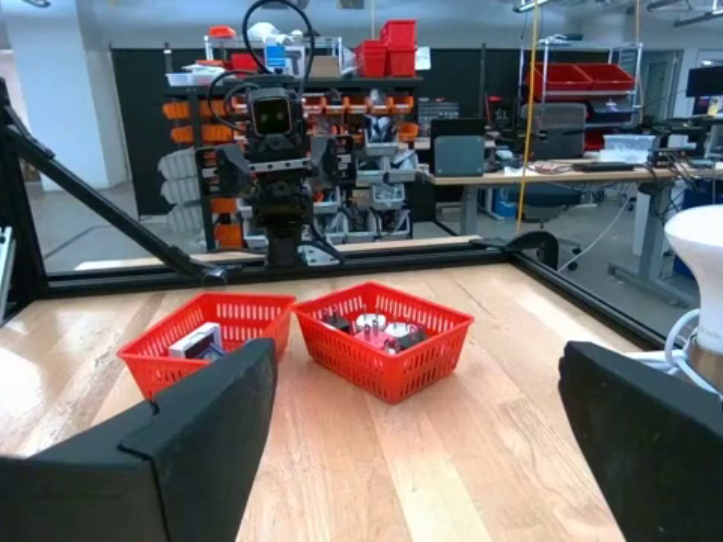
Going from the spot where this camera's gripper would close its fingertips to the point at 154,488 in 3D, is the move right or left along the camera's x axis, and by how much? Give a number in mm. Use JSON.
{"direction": "left", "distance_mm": 37}

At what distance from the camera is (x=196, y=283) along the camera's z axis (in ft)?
2.379

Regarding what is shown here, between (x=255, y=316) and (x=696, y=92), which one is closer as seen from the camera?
(x=255, y=316)

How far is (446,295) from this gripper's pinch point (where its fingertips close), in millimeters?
567

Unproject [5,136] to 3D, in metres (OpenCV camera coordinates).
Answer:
(-0.457, -0.173, 0.630)

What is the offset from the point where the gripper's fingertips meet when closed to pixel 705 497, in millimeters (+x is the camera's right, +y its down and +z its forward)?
(34, 11, -45)

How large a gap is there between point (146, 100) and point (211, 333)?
4.032 meters

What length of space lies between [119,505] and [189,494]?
0.016 metres

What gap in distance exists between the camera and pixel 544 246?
80.4 centimetres

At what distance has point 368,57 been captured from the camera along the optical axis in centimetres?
219.9

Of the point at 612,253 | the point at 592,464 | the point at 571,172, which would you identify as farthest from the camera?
the point at 612,253

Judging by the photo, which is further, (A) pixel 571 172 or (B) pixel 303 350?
(A) pixel 571 172

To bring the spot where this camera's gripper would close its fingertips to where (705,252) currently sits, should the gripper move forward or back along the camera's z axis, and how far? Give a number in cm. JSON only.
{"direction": "forward", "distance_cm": 19.8}

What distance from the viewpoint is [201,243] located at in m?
2.927

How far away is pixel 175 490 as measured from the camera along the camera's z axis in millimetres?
64

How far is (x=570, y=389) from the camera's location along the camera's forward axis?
0.099 metres

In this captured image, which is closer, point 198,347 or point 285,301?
point 198,347

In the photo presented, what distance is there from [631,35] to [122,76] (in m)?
4.735

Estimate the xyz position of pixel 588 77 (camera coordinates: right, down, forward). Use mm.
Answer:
(2126, -1814, 4547)

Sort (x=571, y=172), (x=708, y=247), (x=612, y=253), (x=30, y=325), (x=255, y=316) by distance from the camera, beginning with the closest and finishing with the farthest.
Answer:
1. (x=708, y=247)
2. (x=255, y=316)
3. (x=30, y=325)
4. (x=571, y=172)
5. (x=612, y=253)

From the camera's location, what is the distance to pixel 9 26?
4202 millimetres

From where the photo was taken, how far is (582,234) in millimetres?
3695

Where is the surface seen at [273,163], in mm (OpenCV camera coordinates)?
(-100, -122, 559)

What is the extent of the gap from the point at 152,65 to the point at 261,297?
158.07 inches

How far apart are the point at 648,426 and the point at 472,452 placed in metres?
0.311

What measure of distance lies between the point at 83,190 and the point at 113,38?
4321 mm

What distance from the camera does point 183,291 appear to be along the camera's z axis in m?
0.719
